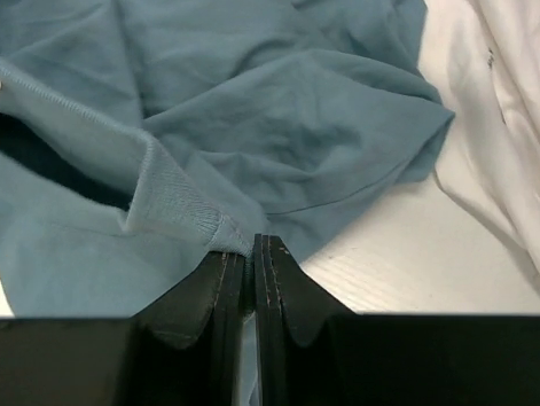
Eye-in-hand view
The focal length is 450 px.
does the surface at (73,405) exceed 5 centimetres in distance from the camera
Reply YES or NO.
NO.
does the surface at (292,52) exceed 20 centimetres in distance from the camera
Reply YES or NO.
YES.
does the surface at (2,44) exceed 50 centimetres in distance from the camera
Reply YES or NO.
NO.
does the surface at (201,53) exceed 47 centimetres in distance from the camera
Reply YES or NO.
NO.
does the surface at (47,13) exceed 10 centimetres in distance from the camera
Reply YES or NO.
YES.
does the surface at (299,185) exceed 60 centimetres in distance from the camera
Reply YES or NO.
NO.
